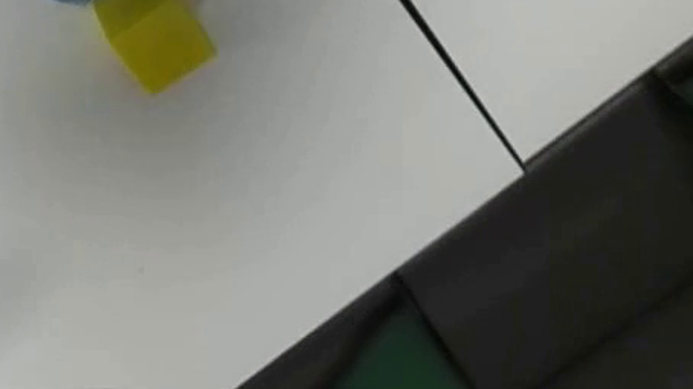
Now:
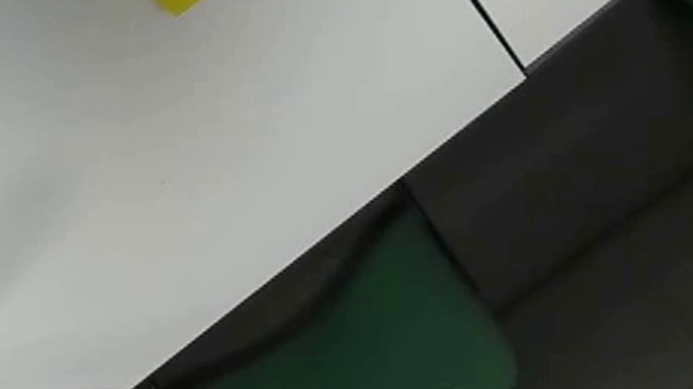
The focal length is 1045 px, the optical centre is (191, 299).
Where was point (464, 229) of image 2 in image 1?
[462, 328]
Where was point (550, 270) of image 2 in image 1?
[551, 372]
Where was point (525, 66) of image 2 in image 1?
[524, 161]
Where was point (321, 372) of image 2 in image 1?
out of view
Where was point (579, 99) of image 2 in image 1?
[581, 198]
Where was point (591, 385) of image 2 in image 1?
out of view
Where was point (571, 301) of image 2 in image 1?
out of view
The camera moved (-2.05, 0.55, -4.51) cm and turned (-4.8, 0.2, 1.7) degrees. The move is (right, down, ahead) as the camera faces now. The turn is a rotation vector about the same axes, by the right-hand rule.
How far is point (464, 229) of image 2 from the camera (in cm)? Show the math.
Match in image 1: (462, 328)
Lens distortion: small
Without the rotation = (462, 328) rotated by (4.8, -0.2, -1.7) degrees = (458, 232)
Shift in x = 458 - 464 = -6 px, too small to triangulate
Depth: about 162.0 cm
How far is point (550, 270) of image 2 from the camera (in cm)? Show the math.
Match in image 1: (551, 372)
Lens distortion: small
Without the rotation = (551, 372) rotated by (4.8, -0.2, -1.7) degrees = (547, 274)
Shift in y = 274 - 270 = 4 px, too small to triangulate
Depth: about 178.7 cm
